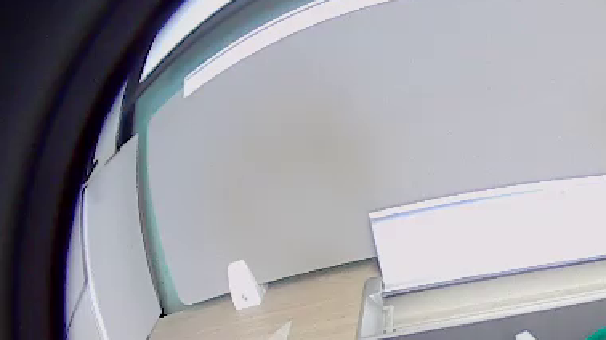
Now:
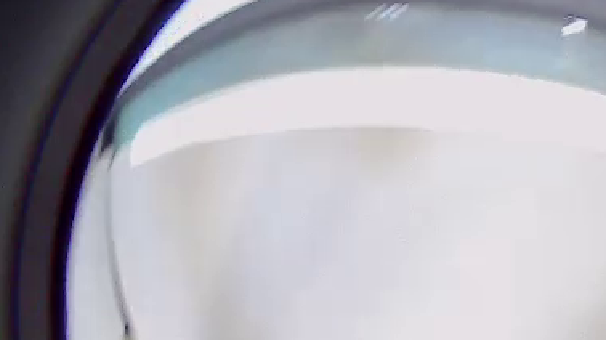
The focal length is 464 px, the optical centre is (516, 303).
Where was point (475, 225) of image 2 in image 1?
[512, 39]
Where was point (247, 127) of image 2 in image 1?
[325, 18]
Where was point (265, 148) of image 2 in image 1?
[342, 26]
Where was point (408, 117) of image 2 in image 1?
out of view
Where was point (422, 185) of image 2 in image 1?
[469, 20]
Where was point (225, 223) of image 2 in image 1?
[302, 93]
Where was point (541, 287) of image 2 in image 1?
[572, 78]
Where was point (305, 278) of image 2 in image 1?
[381, 114]
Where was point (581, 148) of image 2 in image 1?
out of view
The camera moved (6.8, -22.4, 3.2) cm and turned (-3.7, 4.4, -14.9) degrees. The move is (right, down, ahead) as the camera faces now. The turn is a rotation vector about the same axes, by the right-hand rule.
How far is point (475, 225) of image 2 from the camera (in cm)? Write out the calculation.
Same point in image 1: (512, 39)
Lens distortion: too large to triangulate
Depth ≈ 32.2 cm
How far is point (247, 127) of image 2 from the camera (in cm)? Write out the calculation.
Same point in image 1: (325, 18)
Lens distortion: too large to triangulate
Depth ≈ 24.6 cm
